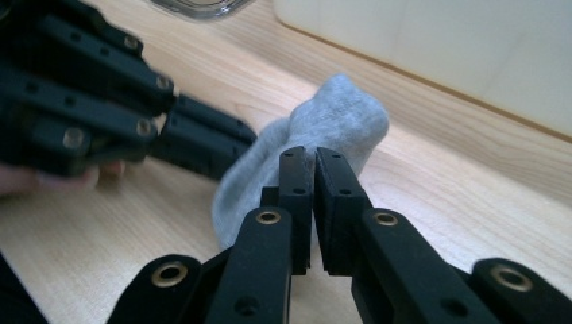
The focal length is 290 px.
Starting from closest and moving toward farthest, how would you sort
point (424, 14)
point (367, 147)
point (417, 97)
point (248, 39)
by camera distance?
point (367, 147)
point (424, 14)
point (417, 97)
point (248, 39)

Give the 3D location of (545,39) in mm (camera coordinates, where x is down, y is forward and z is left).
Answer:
(-54, 129, -115)

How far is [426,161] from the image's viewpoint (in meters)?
0.16

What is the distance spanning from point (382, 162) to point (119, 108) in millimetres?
125

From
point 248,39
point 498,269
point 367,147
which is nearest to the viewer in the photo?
point 498,269

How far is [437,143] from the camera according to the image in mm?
161

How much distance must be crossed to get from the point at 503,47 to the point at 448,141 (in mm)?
51

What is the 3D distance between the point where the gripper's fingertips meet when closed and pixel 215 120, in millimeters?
49

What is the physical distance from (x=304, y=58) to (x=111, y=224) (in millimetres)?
159

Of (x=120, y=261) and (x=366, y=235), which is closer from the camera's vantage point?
(x=366, y=235)

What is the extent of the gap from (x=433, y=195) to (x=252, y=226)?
11.4 centimetres

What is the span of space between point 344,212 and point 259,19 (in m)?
0.21

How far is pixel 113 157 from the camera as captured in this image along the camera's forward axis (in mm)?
103

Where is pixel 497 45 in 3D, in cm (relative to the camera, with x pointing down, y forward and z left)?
(-5.7, 14.3, -10.4)

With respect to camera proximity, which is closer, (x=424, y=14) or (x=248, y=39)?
(x=424, y=14)

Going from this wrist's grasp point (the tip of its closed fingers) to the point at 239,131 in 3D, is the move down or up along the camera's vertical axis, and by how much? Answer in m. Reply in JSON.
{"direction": "up", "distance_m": 0.020}

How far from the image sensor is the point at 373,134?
3.81 inches

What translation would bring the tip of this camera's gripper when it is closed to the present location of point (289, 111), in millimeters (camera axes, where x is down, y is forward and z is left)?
(-38, 69, 6)

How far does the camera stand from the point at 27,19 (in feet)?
0.34

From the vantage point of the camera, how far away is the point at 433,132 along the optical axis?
0.17m

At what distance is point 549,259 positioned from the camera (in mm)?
125

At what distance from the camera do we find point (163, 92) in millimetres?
127

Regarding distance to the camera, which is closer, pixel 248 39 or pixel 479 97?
pixel 479 97

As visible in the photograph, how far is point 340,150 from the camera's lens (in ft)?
0.32

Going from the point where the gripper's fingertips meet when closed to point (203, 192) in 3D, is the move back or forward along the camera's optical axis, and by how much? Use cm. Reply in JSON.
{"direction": "forward", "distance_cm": 4.2}

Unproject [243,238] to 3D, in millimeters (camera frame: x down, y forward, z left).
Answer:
(16, 60, 9)

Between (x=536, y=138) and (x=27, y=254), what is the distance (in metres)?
0.27
